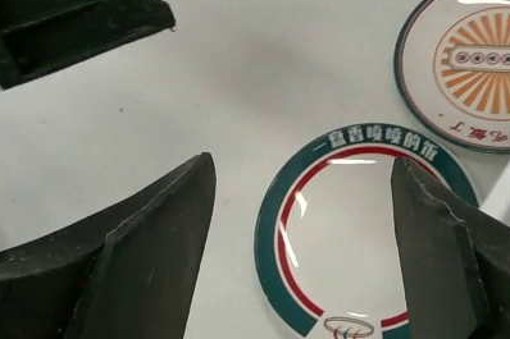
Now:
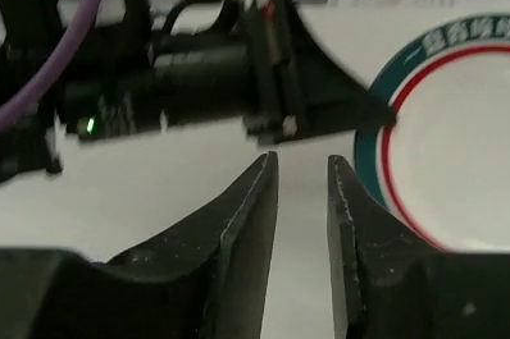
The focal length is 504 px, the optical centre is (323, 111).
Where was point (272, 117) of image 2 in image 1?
moved
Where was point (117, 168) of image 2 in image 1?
[189, 14]
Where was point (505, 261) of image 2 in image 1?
on the gripper
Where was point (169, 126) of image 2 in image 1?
moved
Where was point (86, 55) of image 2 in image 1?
moved
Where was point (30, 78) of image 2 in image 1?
moved
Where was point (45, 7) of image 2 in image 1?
moved
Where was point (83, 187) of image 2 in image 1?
hidden
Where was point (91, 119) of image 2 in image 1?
moved
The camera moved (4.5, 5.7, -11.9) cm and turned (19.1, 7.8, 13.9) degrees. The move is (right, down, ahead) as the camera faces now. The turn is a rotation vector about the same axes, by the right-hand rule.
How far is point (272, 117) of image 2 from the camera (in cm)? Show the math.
In image 1: it moved, so can't triangulate
Depth: about 28.7 cm
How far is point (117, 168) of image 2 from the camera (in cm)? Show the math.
In image 1: (189, 14)
Lens distortion: small
Corrected for the turn = (189, 14) rotated by (-19.1, -7.8, -13.9) degrees = (112, 227)
Parallax in y = 227 - 168 = 59 px
Pixels from centre = 227 - 111 = 116 px
Depth = (focal length * move down - pixels from centre * move ahead) / parallax = (504 * 5.7 - 116 * (-11.9)) / 59 = (2872.8 - (-1380.4)) / 59 = 4253.2 / 59 = 72.1 cm
